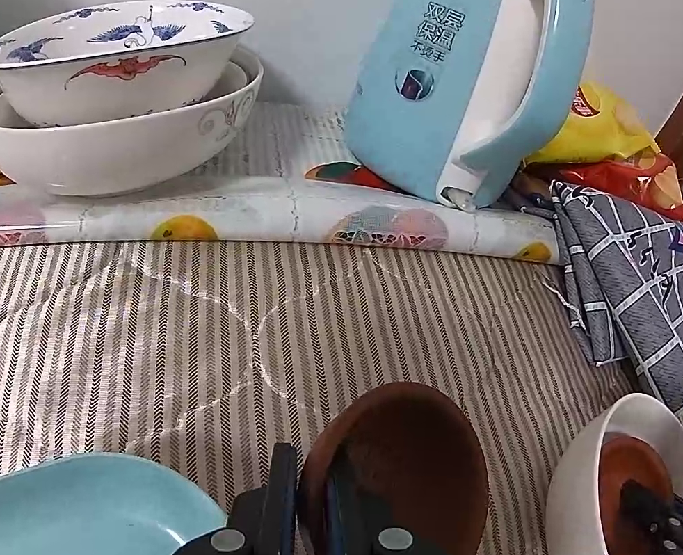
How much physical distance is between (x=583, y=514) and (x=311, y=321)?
0.545ft

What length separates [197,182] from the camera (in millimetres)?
262

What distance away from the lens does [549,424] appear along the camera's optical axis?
0.228m

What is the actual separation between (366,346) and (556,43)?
201mm

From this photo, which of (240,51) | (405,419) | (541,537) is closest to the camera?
(405,419)

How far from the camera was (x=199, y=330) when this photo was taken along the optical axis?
0.673 feet

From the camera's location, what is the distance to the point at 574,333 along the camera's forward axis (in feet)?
0.944

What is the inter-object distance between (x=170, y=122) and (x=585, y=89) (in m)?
0.408

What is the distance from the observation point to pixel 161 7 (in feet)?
0.901

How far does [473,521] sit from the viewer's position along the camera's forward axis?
12.0cm

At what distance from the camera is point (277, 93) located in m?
0.381

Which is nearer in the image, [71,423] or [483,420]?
[71,423]

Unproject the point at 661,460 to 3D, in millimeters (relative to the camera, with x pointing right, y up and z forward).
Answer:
(189, -93, 179)

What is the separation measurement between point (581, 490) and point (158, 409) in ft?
0.632

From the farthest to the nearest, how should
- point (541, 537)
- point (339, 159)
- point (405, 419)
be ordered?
point (339, 159) → point (541, 537) → point (405, 419)

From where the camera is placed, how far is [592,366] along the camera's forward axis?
27.3 cm

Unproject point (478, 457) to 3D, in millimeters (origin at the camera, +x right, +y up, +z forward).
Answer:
(46, -58, 127)

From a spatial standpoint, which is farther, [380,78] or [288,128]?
[288,128]

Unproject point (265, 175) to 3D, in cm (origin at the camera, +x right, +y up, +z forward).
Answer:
(-5.3, 7.4, 29.9)

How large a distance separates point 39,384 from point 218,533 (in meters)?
0.151

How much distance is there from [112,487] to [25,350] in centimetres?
10.1

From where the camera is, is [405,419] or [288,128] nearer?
[405,419]

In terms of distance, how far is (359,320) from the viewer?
237mm
